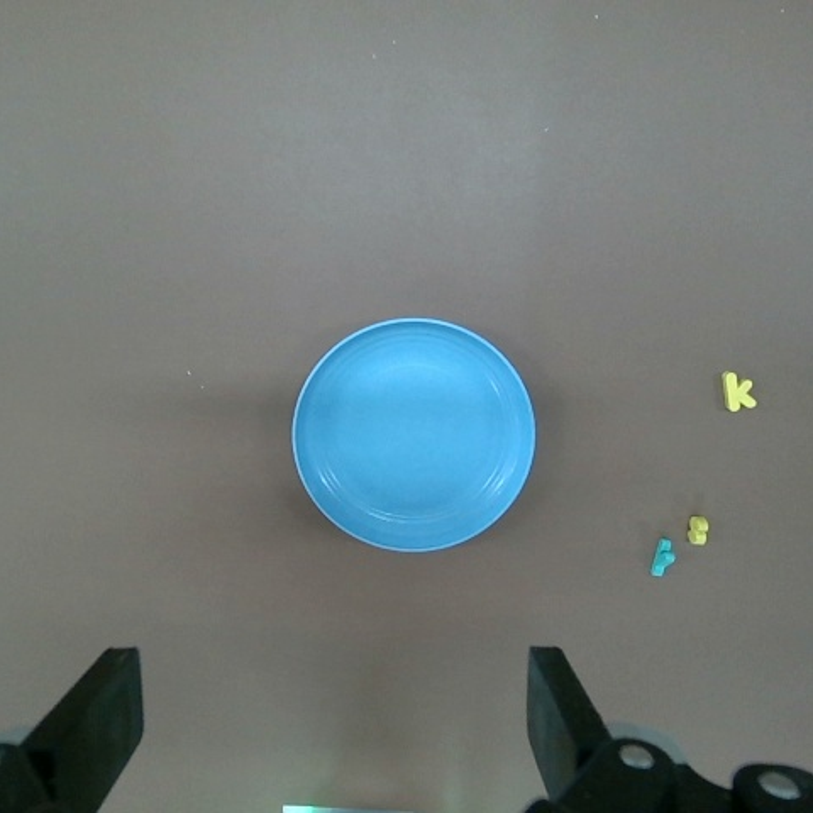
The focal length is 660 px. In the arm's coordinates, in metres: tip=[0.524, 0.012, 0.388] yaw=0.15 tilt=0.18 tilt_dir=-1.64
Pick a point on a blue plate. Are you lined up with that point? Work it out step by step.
Blue plate: at (415, 436)
Spot straight below the gripper: (383, 364)
Error right in the picture ≈ 0.027 m
Error up in the picture ≈ -0.062 m
Picture right, in the arm's axes = (cos(yaw), sin(yaw)) = (cos(0.15), sin(0.15)) = (0.989, 0.149)
Picture up, in the arm's axes = (-sin(yaw), cos(yaw)) = (-0.149, 0.989)
Move = error right × picture right + error up × picture up = 0.027 × (0.989, 0.149) + (-0.062) × (-0.149, 0.989) = (0.036, -0.057) m
Target = tip + move = (0.524, 0.012) + (0.036, -0.057) = (0.560, -0.045) m
Distance to move = √(0.036² + (-0.057)²) = 0.067 m
Lined up (within 0.02 m)? 0.067 ≥ 0.02, so no
